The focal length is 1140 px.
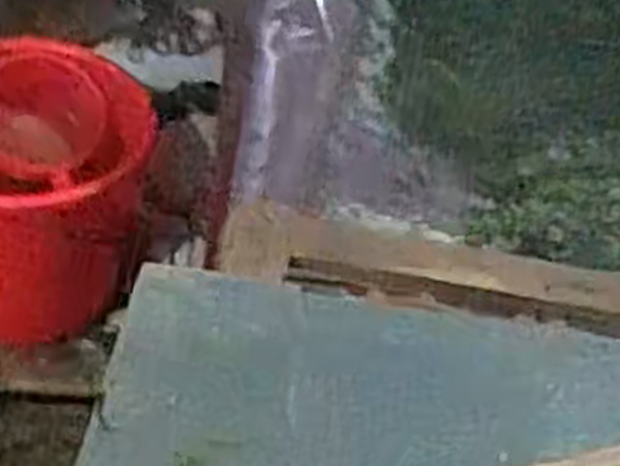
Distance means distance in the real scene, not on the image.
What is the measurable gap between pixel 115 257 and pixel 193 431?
1023 mm

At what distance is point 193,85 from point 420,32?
2.539ft

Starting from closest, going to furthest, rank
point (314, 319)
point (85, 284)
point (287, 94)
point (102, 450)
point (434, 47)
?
point (102, 450) → point (314, 319) → point (287, 94) → point (434, 47) → point (85, 284)

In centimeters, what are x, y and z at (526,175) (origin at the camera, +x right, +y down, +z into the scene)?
(17.3, -4.6, 91.6)

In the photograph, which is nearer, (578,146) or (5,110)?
(578,146)

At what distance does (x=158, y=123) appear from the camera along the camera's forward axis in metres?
1.736

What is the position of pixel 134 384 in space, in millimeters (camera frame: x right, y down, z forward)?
(-80, 69, 512)

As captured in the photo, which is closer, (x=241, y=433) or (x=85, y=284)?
(x=241, y=433)

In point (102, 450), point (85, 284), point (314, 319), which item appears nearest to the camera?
point (102, 450)

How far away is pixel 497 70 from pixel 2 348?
848mm

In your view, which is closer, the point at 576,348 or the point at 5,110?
the point at 576,348

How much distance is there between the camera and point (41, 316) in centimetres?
152.9

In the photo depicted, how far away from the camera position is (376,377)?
0.538 m

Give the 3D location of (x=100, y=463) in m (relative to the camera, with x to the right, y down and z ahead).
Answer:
(-0.090, 0.100, 0.488)

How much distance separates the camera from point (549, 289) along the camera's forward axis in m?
0.611

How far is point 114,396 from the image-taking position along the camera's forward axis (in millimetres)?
508

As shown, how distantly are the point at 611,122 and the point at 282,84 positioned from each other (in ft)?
0.906

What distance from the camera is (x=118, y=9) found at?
188.7 centimetres

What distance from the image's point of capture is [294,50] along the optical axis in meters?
0.948

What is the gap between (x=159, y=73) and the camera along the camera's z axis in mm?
1775

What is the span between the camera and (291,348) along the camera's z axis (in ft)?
1.769

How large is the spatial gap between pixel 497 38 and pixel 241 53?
69.0 cm

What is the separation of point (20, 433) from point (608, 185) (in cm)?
106.0
